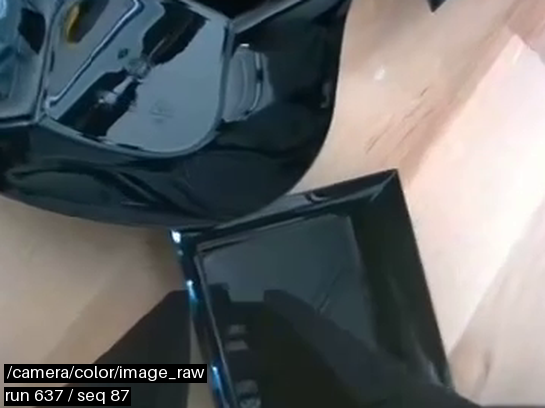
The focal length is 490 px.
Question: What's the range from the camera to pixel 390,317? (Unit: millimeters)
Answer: Roughly 125 mm.

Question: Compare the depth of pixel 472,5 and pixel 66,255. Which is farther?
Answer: Pixel 472,5 is further away.

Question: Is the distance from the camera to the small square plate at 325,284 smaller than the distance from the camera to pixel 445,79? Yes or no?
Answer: Yes

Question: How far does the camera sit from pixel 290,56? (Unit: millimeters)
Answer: 112 mm from the camera.

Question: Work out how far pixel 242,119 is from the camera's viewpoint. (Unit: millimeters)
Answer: Maybe 111 mm.

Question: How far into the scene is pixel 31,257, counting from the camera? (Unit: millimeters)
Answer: Roughly 107 mm.

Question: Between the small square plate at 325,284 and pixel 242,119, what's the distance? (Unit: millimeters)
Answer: It's about 43 mm.

